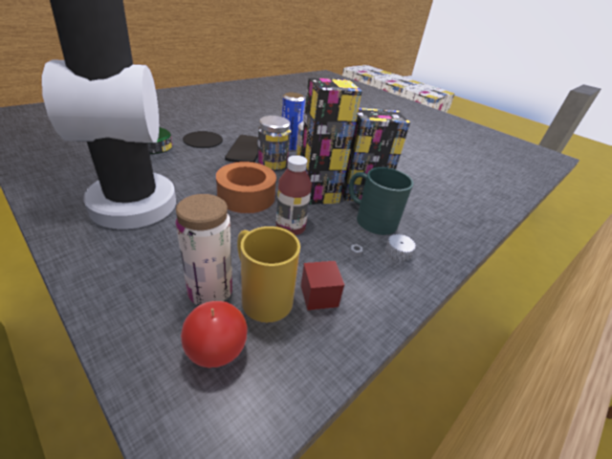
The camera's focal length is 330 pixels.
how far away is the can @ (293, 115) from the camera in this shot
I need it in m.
0.792
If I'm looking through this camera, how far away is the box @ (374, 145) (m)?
0.624
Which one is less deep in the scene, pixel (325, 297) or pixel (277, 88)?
pixel (325, 297)
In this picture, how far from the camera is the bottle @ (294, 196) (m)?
0.535
